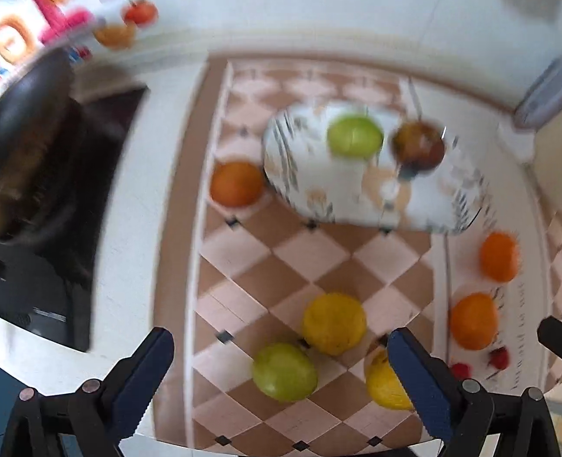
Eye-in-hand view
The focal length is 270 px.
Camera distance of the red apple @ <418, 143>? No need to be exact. 251 mm
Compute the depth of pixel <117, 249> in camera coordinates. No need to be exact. 274 mm
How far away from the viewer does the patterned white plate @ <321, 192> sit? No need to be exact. 284 mm
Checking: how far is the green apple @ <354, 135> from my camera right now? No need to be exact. 253 mm
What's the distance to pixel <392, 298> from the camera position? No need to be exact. 258 mm
